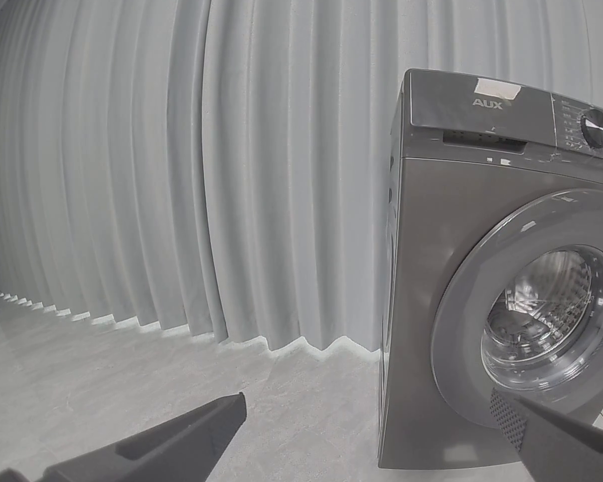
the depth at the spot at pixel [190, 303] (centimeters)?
110 centimeters
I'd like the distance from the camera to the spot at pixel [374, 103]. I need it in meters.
0.74 meters
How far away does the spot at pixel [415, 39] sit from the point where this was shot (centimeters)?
67 centimeters
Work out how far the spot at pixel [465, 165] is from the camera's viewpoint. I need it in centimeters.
29 centimeters
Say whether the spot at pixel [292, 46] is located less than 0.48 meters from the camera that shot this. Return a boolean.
false
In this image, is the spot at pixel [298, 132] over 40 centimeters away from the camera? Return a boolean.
true
